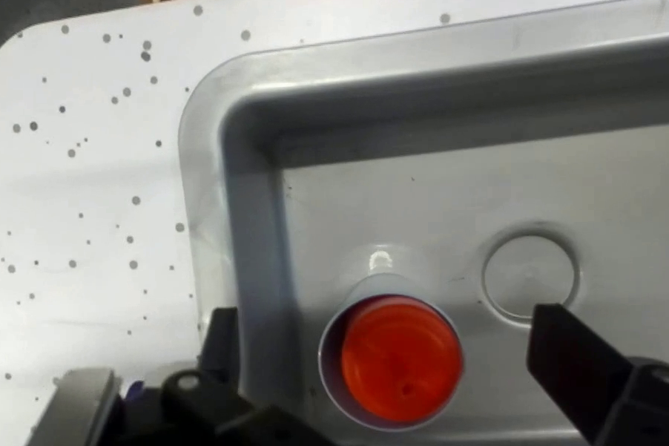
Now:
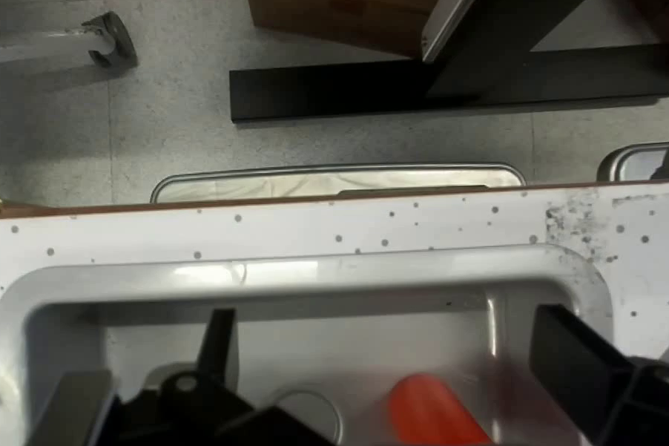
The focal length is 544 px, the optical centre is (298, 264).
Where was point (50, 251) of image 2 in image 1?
[245, 35]
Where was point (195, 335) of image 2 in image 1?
[387, 173]
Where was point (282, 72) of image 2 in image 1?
out of view
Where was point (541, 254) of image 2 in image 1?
out of view
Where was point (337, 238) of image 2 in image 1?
out of view
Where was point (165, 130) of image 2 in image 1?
hidden
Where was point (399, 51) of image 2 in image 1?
out of view
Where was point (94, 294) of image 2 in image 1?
[305, 86]
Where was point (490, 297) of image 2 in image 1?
out of view
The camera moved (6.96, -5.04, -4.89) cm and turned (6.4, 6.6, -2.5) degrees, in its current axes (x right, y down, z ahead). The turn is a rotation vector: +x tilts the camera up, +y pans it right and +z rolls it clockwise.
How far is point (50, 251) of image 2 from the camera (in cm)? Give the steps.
Same point in image 1: (245, 35)
Lens distortion: small
Without the rotation = (245, 35) rotated by (-6.4, -6.6, 2.5) degrees = (193, 97)
Shift in y = 97 − 251 = -154 px
Pixels from centre = 97 − 264 = -167 px
Depth = (focal length × move down − pixels from centre × move ahead) ÷ shift = (544 × (-5.04) − (-167) × (-4.89)) ÷ (-154) = (-2741.76 − 816.63) ÷ (-154) = -3558.39 ÷ (-154) = 23.1 cm
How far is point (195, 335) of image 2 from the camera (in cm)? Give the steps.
Same point in image 1: (387, 173)
Lens distortion: small
Without the rotation = (387, 173) rotated by (-6.4, -6.6, 2.5) degrees = (325, 238)
Shift in x = 325 − 195 = 130 px
Pixels from centre = 325 − 298 = 27 px
Depth = (focal length × move right − pixels from centre × move ahead) ÷ shift = (544 × 6.96 − 27 × (-4.89)) ÷ 130 = (3786.24 − (-132.03)) ÷ 130 = 3918.27 ÷ 130 = 30.1 cm
